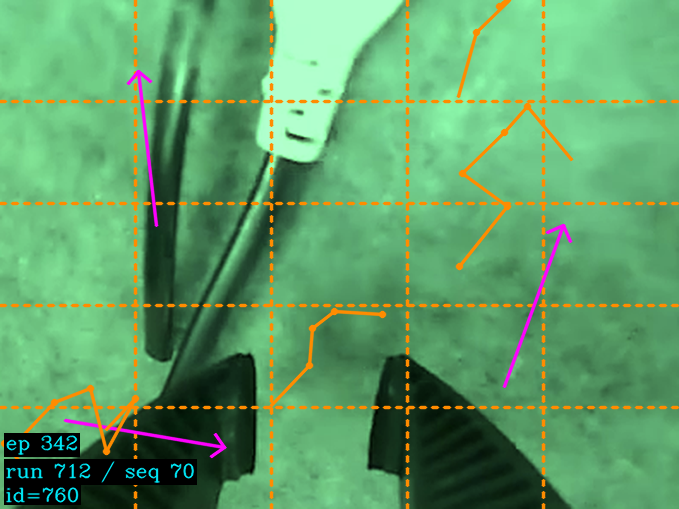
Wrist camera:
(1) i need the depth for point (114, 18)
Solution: 11.5 centimetres
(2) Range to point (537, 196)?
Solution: 13.1 centimetres
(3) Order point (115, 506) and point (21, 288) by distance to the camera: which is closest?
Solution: point (115, 506)
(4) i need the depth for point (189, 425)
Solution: 10.9 centimetres
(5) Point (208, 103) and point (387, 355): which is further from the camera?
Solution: point (387, 355)
